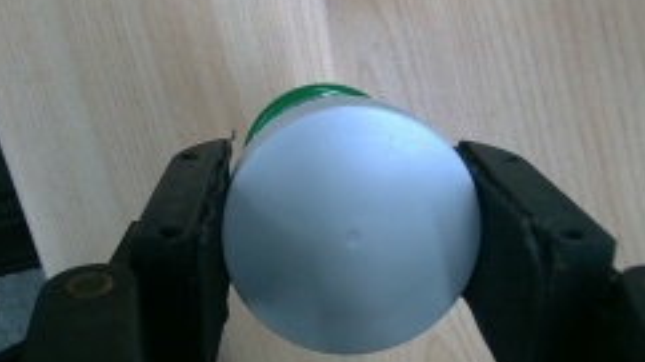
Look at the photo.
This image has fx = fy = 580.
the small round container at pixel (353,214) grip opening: 1.5 in.
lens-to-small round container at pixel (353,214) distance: 3.3 in.
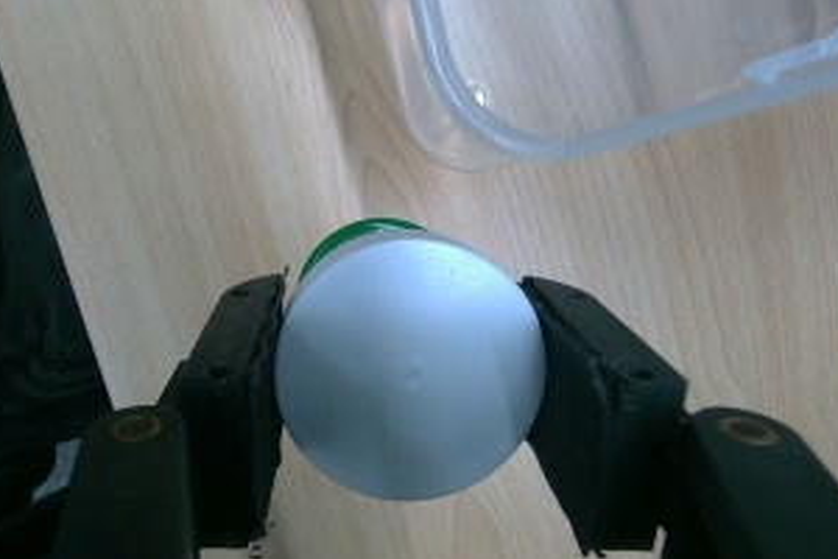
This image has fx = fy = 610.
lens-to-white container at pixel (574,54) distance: 9.8 in.
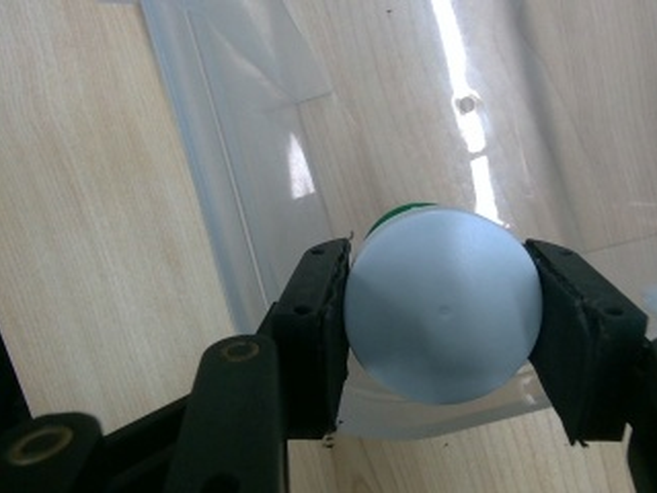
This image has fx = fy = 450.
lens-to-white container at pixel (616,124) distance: 7.2 in.
